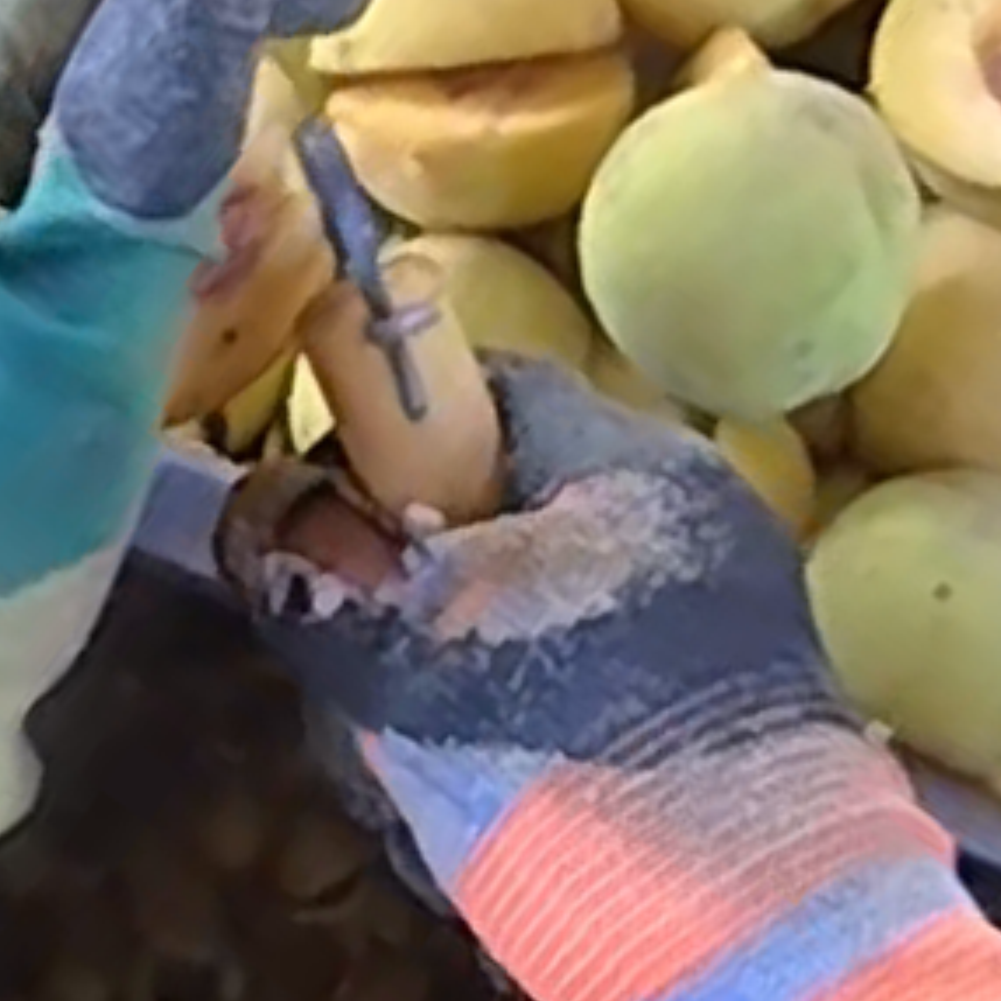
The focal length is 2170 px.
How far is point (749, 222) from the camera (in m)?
0.378
